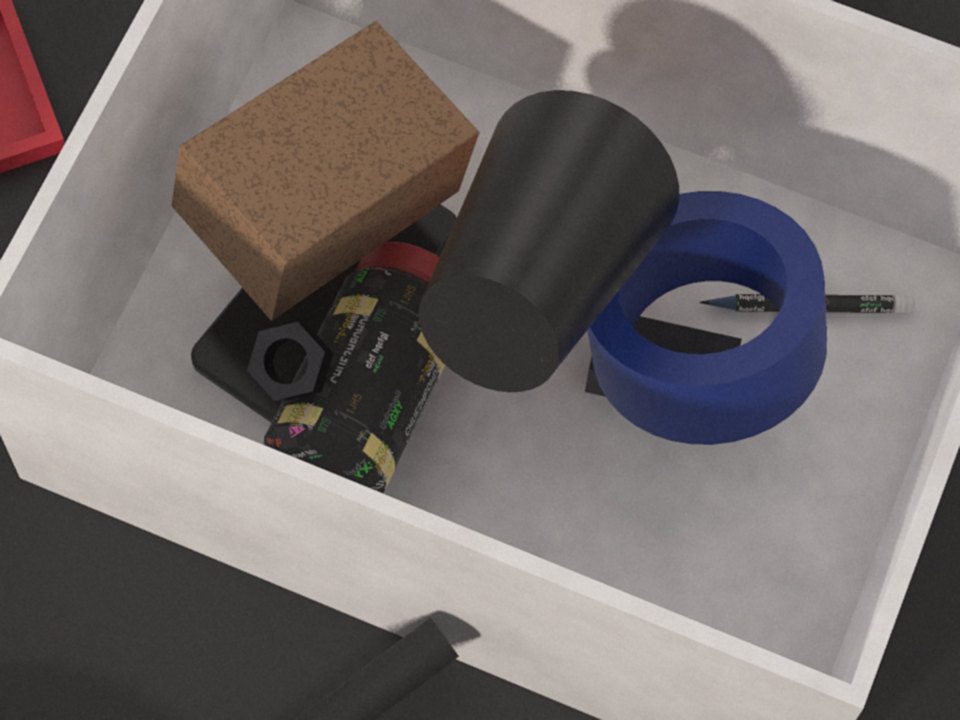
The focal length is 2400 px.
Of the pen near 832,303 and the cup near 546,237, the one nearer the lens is the cup.
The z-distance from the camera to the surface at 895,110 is 43.9 inches.
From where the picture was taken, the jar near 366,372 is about 43.2 inches away.
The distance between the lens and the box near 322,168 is 42.8 inches.
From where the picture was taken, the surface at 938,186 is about 45.7 inches away.
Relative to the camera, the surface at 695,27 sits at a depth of 44.2 inches.
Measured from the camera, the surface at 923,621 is 44.8 inches away.
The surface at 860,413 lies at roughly 46.3 inches from the camera.
